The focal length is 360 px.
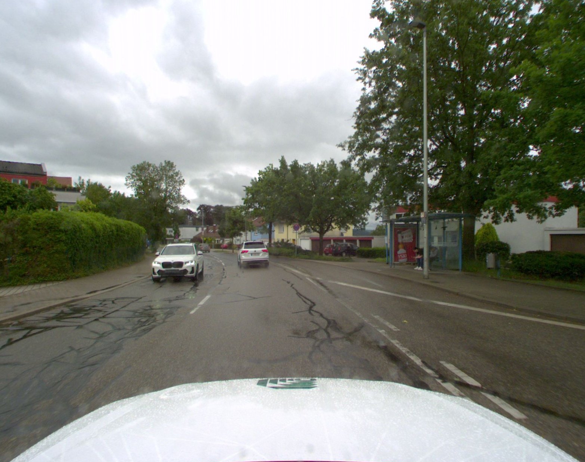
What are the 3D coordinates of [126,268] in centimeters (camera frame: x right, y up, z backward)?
(-1049, -231, -2249)

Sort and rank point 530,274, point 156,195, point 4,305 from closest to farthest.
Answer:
point 4,305 < point 530,274 < point 156,195

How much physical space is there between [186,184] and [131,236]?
2673 cm

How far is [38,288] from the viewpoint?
12651 mm

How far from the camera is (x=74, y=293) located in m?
12.0

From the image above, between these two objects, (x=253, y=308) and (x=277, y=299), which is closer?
(x=253, y=308)

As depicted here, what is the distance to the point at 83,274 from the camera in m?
16.3

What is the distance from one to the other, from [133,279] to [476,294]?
46.2 ft

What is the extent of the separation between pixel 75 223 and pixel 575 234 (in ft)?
108

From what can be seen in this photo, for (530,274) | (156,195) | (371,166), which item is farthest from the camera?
(156,195)

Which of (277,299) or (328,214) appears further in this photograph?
(328,214)

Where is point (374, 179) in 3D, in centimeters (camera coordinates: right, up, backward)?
(414, 258, -1860)

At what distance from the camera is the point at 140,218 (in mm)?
45563

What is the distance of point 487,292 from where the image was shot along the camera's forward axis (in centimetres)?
922

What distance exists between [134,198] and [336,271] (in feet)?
158

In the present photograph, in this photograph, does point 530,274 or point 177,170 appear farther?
point 177,170

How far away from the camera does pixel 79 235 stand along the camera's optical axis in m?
15.8

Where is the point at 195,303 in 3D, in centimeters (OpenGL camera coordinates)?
(-260, -191, -961)

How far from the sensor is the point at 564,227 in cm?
2801

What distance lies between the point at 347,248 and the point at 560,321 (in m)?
37.3

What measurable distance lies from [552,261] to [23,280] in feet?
65.7

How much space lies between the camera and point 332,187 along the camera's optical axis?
35.2m

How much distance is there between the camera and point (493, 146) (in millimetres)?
11566
